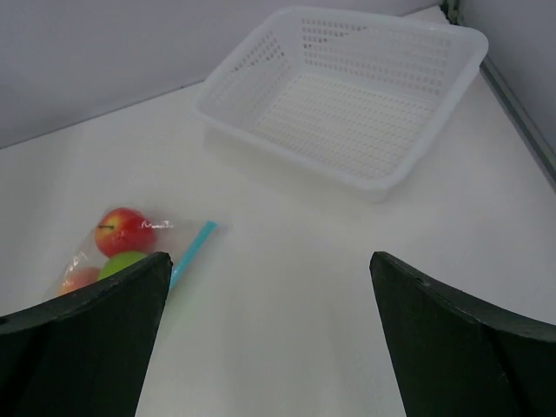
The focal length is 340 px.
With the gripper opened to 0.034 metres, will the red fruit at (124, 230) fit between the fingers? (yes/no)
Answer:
No.
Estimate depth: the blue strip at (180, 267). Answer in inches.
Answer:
18.1
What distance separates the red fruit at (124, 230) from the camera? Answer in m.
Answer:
0.482
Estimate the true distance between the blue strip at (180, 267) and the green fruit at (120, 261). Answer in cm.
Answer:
7.8
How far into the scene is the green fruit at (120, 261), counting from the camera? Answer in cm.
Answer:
45.0
